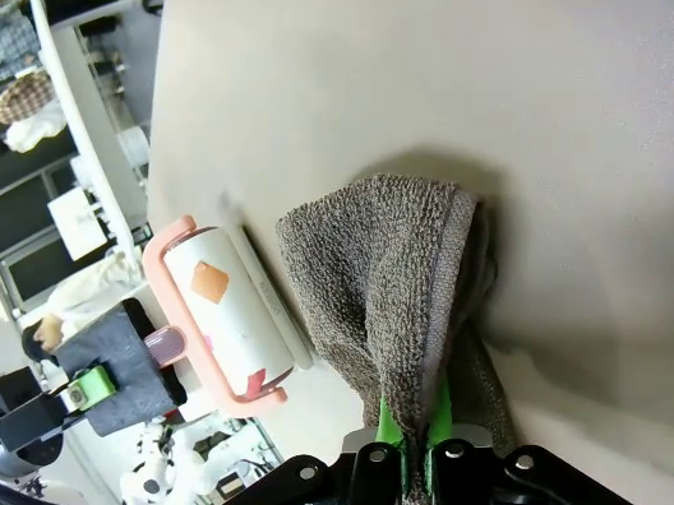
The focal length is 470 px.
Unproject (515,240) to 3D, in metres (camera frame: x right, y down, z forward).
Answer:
(0.046, -0.003, 0.115)

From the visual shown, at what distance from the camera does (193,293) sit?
0.273 m

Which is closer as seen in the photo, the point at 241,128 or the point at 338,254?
the point at 338,254

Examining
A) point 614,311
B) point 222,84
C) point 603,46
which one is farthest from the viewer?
point 222,84

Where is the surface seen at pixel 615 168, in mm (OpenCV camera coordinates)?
(56, -17, 81)

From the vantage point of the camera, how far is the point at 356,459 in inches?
3.68

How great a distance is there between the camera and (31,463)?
0.275 m

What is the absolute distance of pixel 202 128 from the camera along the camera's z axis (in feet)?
0.911

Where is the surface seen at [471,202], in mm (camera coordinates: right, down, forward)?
(33, -13, 112)

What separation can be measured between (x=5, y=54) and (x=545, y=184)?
4.430m

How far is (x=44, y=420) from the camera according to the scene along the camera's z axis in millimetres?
266

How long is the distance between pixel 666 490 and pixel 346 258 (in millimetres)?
121

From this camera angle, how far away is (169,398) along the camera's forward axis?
28.7 cm

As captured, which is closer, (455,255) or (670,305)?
(670,305)

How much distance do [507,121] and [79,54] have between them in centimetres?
186.3

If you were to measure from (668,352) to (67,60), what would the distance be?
1.837m

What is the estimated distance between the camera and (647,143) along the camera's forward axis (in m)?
0.073

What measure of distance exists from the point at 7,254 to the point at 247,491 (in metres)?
5.731

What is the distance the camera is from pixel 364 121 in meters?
0.144

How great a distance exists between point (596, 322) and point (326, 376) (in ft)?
0.736

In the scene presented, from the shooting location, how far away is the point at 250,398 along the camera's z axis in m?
0.282

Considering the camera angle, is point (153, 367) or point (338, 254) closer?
point (338, 254)

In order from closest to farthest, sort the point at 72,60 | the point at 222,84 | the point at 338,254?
the point at 338,254, the point at 222,84, the point at 72,60
